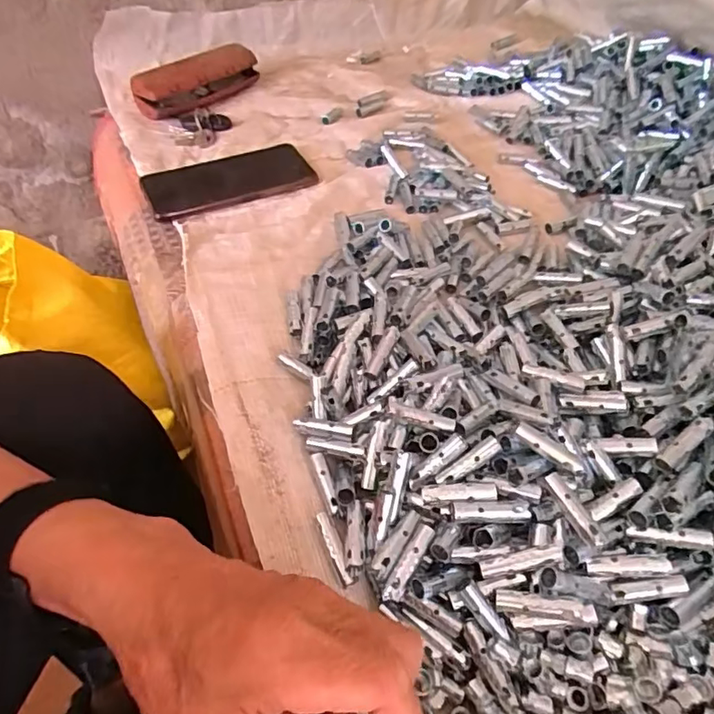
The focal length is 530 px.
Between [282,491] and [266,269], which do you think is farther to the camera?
[266,269]

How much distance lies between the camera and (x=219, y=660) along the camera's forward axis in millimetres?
188

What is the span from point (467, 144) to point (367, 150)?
127 millimetres

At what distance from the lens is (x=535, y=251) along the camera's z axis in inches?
18.96

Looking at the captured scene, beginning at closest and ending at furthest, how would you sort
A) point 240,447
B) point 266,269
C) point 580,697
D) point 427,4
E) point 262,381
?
point 580,697, point 240,447, point 262,381, point 266,269, point 427,4

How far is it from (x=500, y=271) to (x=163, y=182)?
35.3 cm

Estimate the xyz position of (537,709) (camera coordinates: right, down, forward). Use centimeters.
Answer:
(8.5, 16.6, 25.0)

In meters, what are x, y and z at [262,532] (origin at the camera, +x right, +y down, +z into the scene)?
(-0.054, 0.099, 0.300)

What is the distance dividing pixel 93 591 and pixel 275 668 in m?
0.090

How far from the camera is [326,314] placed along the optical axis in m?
0.389

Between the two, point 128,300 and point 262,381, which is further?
point 128,300

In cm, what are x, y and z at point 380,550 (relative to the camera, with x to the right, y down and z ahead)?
(1.3, 10.4, 28.7)

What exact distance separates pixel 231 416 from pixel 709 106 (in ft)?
1.931

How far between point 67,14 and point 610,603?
0.781 metres

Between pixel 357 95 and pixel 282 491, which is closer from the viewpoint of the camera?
pixel 282 491

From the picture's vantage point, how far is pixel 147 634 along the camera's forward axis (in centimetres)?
20.4

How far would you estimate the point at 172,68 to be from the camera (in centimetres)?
62.0

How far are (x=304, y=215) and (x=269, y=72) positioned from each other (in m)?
0.349

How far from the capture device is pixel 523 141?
615mm

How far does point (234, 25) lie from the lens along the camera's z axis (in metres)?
0.699

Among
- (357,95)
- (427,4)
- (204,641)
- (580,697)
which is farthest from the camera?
(427,4)

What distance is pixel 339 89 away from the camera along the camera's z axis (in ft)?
2.261

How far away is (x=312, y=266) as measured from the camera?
452 millimetres
